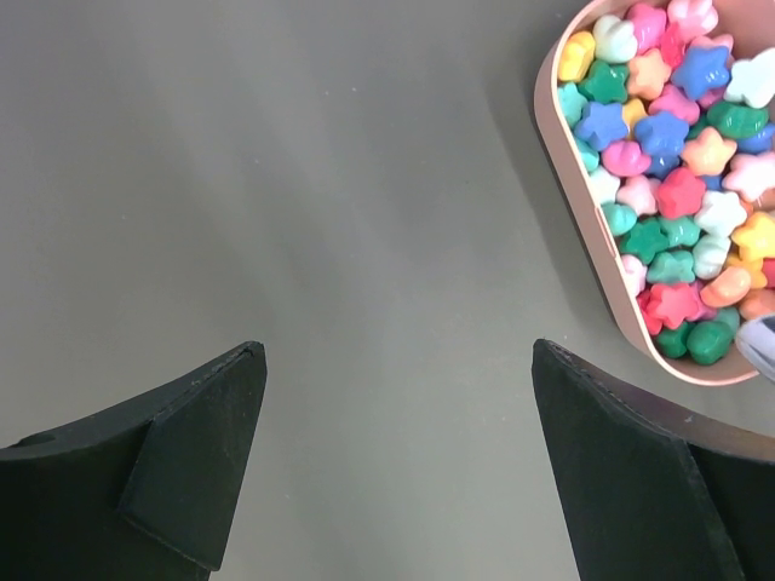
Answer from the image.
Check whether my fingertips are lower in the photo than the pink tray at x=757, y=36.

Yes.

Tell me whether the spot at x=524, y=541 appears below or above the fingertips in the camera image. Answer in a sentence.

The spot at x=524, y=541 appears below the fingertips in the camera image.

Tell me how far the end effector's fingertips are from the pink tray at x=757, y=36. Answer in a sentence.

The Euclidean distance from the gripper fingertips to the pink tray at x=757, y=36 is 22 cm.

